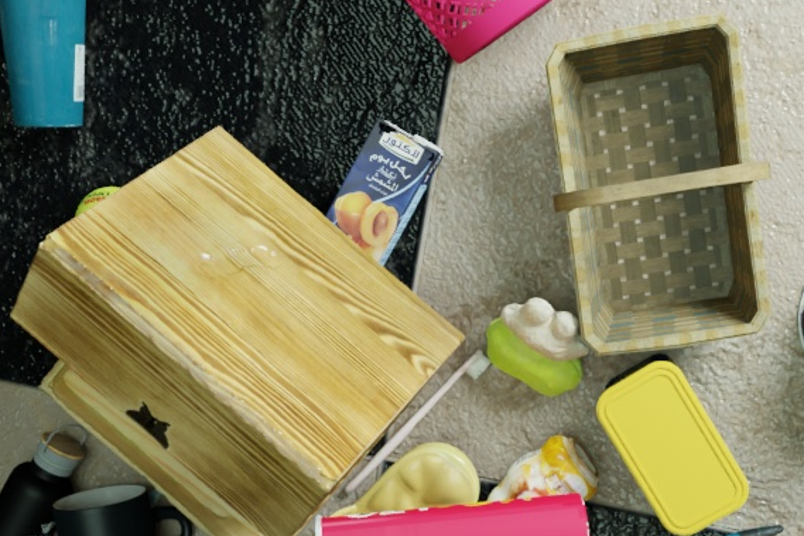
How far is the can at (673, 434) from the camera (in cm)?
108.3
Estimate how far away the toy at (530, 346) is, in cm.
109.4
